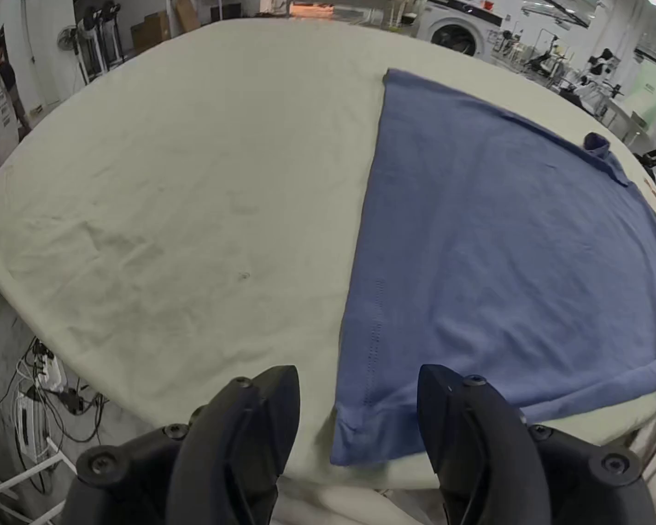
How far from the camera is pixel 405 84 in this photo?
1.067 feet

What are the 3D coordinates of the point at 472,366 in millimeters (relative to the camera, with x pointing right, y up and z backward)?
(94, -70, -147)

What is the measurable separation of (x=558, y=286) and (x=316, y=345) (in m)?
0.22

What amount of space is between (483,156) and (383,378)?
0.886 ft

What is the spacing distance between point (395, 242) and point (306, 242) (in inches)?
2.54

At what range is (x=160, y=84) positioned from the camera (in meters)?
0.32

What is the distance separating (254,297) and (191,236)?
0.07 m

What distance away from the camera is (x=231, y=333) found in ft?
0.47

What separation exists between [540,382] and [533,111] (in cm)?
59.3

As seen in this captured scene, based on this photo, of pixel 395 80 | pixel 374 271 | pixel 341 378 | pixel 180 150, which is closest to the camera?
pixel 341 378

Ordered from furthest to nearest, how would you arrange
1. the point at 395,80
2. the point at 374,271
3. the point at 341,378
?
the point at 395,80, the point at 374,271, the point at 341,378

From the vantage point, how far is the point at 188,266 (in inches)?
6.25

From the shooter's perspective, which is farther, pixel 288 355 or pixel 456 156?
pixel 456 156

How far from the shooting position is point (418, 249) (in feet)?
0.60

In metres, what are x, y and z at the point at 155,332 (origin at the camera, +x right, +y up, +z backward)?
(-0.108, -0.044, -0.137)

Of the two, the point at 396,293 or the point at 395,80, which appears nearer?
the point at 396,293

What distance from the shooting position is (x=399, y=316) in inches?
6.29

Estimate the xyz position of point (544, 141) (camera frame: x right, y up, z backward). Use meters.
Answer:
(0.366, 0.209, -0.309)

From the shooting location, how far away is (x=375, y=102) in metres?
0.29

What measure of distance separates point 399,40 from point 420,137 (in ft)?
2.13

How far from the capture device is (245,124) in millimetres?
244

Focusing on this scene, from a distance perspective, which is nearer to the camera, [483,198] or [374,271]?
[374,271]

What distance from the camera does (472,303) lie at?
0.548 ft
